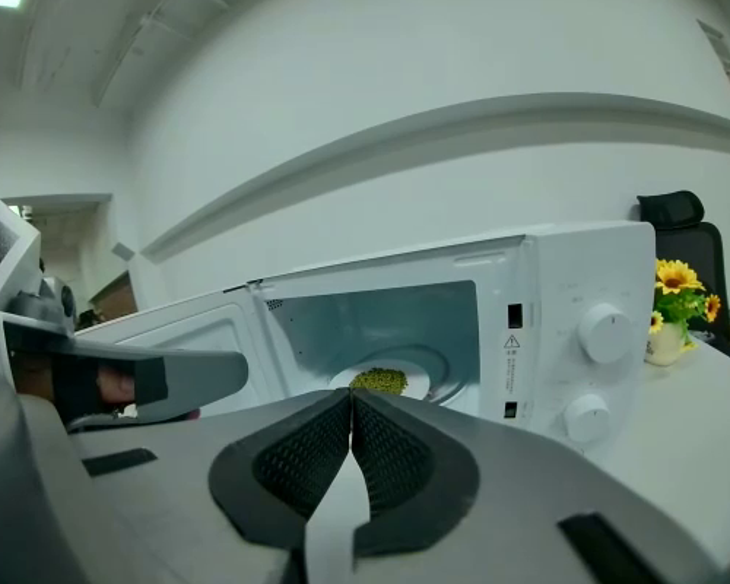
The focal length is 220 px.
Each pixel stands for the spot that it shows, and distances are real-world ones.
The vector from pixel (x=173, y=143) to pixel (x=304, y=232) has a length of 127.1 centimeters.
The direct distance between pixel (x=467, y=158) and pixel (x=187, y=148) works out to 161.1 centimeters.
Of pixel (x=467, y=158) and pixel (x=304, y=232), the camera is closer to pixel (x=467, y=158).
